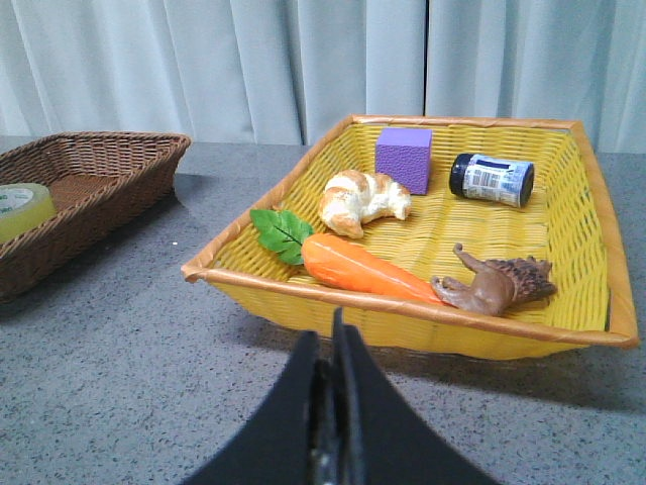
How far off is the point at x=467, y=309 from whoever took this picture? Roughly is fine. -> Around 14 inches.
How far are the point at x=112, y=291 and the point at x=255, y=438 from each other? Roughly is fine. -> Looks like 17 inches.
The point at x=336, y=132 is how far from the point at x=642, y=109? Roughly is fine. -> My estimate is 16 inches.
